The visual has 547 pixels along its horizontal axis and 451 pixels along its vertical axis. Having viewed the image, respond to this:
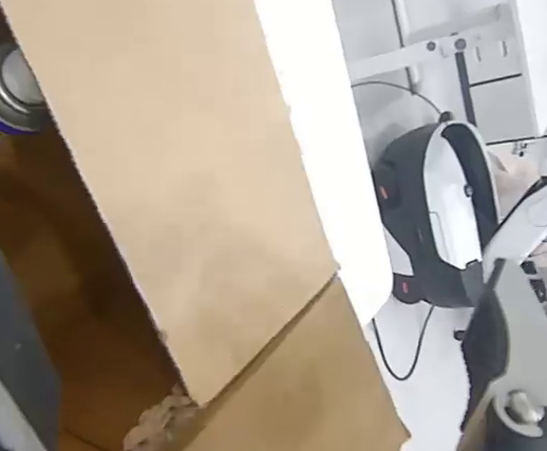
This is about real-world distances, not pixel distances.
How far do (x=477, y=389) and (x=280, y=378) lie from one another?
152 millimetres

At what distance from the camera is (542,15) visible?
4.890ft

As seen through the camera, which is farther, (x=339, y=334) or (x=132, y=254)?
(x=339, y=334)

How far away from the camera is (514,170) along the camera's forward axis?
2381mm

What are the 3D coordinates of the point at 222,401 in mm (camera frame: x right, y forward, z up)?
(-22, 215, -76)

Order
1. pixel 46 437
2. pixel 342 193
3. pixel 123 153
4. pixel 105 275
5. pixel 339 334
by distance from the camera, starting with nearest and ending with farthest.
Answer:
pixel 46 437 < pixel 123 153 < pixel 339 334 < pixel 105 275 < pixel 342 193

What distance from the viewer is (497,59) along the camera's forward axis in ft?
9.248

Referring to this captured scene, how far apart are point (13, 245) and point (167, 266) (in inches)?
5.79

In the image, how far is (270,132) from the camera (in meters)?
0.251

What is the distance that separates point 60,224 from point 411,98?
2.153 metres

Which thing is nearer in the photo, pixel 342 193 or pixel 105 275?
pixel 105 275

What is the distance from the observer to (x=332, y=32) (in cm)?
61.2

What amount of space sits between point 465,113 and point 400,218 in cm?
133.0

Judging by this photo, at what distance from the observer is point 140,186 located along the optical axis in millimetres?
196

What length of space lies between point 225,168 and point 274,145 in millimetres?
36

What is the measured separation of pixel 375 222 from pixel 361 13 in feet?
5.418

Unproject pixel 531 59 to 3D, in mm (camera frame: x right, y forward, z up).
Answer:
(681, 1367, 438)

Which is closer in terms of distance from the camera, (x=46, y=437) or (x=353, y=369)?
(x=46, y=437)

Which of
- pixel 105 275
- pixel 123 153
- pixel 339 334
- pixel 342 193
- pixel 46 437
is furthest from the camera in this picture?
pixel 342 193

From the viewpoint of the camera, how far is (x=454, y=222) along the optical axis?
1887 millimetres

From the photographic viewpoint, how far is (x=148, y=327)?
28.6 centimetres

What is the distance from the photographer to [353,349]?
11.42 inches

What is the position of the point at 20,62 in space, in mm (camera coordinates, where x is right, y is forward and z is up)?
(-103, 199, 66)
